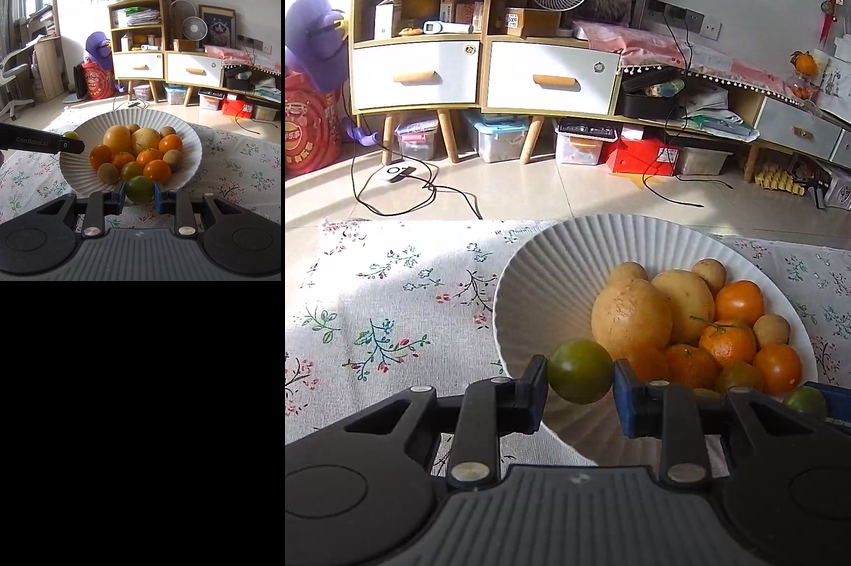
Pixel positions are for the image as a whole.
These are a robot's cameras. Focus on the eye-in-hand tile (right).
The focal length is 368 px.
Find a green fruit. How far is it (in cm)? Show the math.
Pixel: (579, 371)
Opposite edges: (580, 338), (580, 404)
Size in the image = 404 − 338 = 66 px
Actual size ≈ 2.6 cm
Depth = focal length × actual size ÷ size in the image = 368 × 2.6 ÷ 66 = 14.5 cm
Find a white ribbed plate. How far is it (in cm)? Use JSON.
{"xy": [551, 278], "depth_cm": 23.0}
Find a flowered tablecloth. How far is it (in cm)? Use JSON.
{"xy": [393, 318], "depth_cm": 21.4}
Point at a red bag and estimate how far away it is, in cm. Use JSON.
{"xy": [300, 131], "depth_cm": 81.5}
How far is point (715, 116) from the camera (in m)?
1.058
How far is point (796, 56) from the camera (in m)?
1.110
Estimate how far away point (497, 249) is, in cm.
28.2
